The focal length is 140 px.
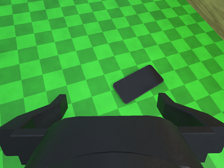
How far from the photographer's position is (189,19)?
0.58 metres

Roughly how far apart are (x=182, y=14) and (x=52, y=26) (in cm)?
53.9

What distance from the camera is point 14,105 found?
356 millimetres

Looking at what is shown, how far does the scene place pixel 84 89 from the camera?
1.294 ft

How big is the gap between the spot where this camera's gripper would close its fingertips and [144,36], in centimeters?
44.9

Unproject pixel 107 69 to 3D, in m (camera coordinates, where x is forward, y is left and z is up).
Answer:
(0.432, 0.015, 0.045)

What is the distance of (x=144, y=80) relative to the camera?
0.42 m

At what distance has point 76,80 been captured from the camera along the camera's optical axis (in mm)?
405

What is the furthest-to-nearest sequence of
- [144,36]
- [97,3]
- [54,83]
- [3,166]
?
[97,3] → [144,36] → [54,83] → [3,166]

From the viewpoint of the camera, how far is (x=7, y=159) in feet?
0.99

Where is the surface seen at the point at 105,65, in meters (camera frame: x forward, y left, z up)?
(0.438, 0.021, 0.059)

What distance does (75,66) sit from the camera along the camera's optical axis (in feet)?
1.40

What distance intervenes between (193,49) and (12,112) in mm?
606

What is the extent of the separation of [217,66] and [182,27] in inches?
7.85

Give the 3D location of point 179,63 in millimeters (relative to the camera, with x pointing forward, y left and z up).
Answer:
(471, -233, 72)

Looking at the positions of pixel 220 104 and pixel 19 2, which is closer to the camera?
pixel 220 104

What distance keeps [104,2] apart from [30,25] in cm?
30.7

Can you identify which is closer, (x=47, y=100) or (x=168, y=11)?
(x=47, y=100)

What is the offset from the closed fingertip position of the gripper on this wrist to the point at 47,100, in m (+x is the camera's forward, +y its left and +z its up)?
(0.241, 0.175, -0.030)

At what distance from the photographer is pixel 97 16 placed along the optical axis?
0.54m

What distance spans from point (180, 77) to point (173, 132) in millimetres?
433

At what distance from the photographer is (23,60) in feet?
1.37

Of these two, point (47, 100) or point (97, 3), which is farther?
point (97, 3)

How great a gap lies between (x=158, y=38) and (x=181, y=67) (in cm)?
13.7

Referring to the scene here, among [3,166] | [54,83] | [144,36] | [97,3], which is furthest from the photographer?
[97,3]

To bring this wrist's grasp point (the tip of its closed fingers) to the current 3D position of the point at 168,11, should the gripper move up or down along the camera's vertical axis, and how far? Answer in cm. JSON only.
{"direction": "up", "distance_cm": 33.0}

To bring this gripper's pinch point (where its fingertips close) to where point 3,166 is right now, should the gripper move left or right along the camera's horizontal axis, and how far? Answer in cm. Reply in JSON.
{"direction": "left", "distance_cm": 23.5}
